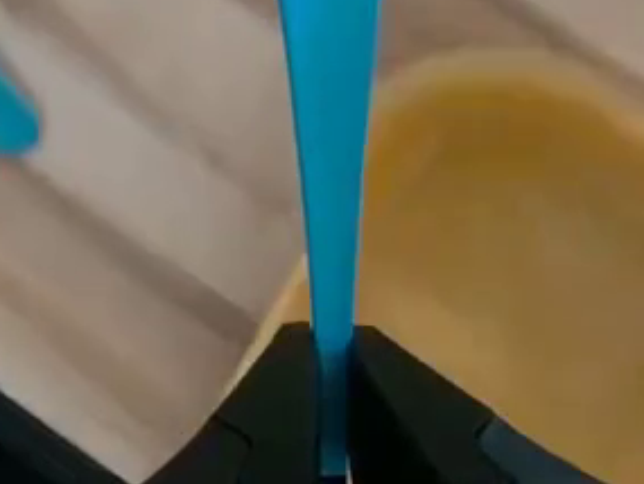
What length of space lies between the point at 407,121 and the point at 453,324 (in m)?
0.07

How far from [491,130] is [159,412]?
0.16m

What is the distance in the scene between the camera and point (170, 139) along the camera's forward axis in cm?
24.4

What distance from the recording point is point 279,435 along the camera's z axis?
70mm

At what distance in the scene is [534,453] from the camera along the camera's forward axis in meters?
0.07

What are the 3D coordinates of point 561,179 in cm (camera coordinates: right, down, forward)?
(7.0, -1.8, 22.0)

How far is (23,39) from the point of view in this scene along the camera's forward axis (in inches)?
9.60

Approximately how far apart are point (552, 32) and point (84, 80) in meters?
0.15

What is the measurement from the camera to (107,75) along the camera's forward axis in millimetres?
241

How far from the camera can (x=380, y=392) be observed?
82 millimetres

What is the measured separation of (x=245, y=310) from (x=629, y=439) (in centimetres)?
13.1

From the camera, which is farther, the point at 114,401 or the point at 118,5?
the point at 114,401

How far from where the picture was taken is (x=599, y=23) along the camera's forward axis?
0.677 ft

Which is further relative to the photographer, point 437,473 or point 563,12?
point 563,12

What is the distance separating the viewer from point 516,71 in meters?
0.21

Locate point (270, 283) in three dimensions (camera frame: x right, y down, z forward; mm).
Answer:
(-18, 14, 253)

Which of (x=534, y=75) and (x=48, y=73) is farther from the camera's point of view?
(x=48, y=73)

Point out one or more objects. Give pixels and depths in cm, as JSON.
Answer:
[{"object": "yellow bin", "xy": [618, 272], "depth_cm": 22.5}]
